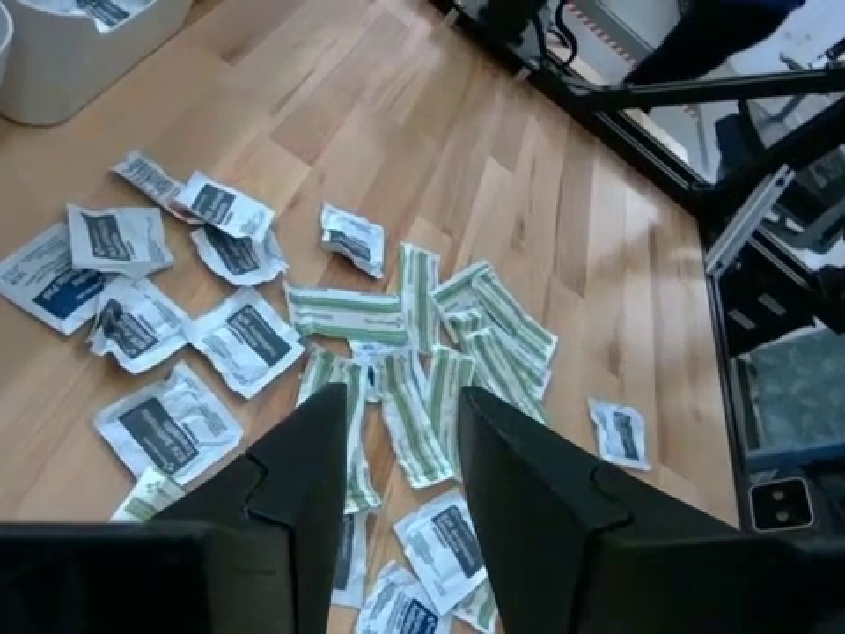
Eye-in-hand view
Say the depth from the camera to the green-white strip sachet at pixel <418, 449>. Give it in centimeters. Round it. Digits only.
34
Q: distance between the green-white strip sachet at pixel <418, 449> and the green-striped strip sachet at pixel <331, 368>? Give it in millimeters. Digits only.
70
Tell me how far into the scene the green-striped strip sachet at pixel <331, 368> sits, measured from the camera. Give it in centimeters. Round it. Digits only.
33
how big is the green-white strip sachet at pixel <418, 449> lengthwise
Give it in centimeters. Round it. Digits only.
8
